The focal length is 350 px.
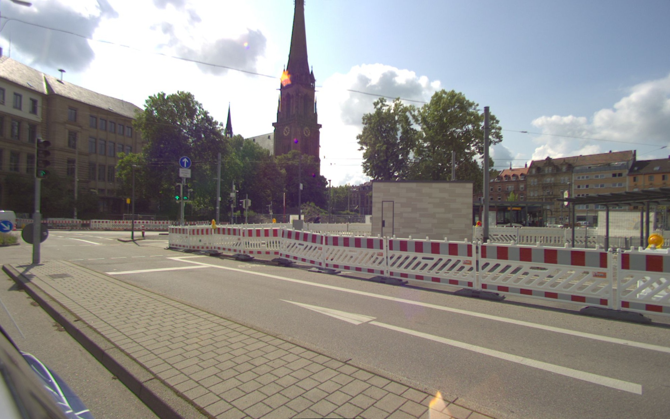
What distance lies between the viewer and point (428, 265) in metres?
12.6

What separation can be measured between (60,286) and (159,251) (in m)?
10.3

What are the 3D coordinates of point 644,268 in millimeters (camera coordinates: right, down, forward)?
(4847, 898, 5373)

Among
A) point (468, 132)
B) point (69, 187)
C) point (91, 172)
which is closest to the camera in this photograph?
point (468, 132)

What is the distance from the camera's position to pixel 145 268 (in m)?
10.2

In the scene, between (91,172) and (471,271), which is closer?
(471,271)

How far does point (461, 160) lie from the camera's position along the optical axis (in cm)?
5156

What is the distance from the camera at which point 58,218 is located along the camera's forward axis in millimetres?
46625

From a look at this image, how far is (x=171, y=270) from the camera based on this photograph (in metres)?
9.77

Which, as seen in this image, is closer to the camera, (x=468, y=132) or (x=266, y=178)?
(x=468, y=132)

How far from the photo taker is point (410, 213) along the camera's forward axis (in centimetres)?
1294

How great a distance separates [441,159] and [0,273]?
152 feet

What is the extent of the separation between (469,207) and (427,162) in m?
38.3

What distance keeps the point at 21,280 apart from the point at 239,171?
5351cm

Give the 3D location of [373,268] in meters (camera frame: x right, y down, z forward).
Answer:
(1.51, 2.00, 11.94)

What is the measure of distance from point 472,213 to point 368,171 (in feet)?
137

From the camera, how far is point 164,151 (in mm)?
52360

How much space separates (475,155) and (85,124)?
6248cm

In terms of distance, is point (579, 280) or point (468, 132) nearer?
point (579, 280)

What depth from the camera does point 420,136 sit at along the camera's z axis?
49746mm

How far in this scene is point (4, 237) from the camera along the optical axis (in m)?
17.0

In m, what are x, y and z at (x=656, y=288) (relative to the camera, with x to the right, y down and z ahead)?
(8.25, 1.96, 8.79)

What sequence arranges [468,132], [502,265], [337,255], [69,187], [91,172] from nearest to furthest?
[502,265] → [337,255] → [468,132] → [69,187] → [91,172]
